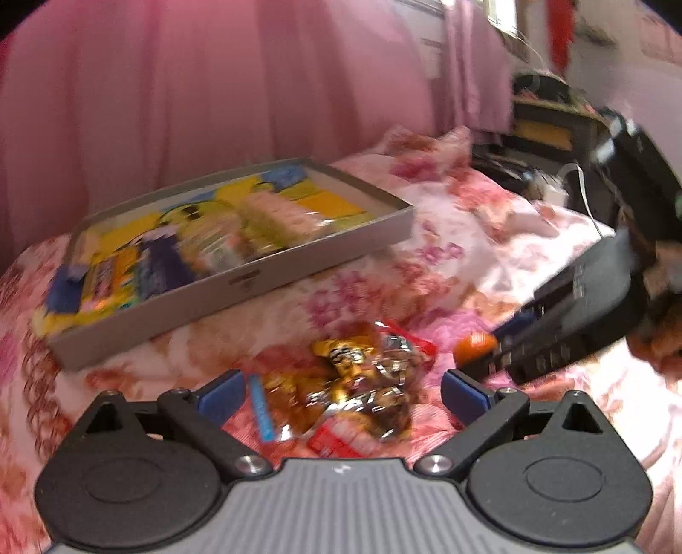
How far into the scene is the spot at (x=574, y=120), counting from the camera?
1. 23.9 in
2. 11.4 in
1
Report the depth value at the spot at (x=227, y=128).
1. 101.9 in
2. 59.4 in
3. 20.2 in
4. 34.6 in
3
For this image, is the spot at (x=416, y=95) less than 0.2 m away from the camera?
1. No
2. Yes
1
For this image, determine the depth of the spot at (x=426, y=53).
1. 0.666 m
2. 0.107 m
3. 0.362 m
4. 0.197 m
1
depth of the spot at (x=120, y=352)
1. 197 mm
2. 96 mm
1
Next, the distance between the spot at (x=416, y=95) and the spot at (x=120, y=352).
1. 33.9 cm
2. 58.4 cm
2
